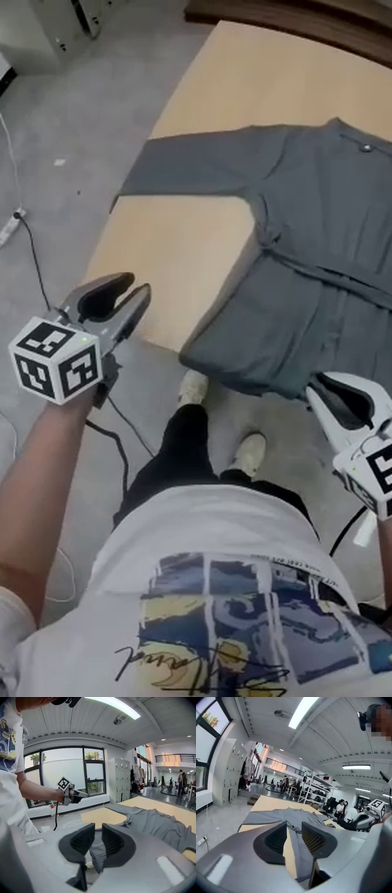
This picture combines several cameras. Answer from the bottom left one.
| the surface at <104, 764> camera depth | 243 centimetres |
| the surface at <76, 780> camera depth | 216 centimetres |
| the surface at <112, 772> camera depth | 208 centimetres |
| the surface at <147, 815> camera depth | 38 centimetres |
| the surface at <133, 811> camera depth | 49 centimetres |
